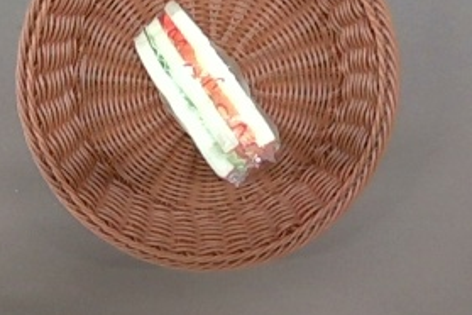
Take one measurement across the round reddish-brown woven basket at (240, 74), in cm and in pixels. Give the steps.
True size ~ 28.8 cm
Opposite edges: (17, 74), (396, 74)
Size in the image = 396 - 17 = 379 px
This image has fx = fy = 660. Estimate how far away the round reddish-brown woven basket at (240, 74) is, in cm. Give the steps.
Depth = focal length * true size / size in the image = 660 * 28.8 / 379 = 50.2 cm
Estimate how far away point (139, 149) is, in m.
0.56
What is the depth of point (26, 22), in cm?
48.7
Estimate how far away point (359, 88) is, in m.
0.52
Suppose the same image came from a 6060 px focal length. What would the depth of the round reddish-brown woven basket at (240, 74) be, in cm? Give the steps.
Depth = focal length * true size / size in the image = 6060 * 28.8 / 379 = 460.5 cm
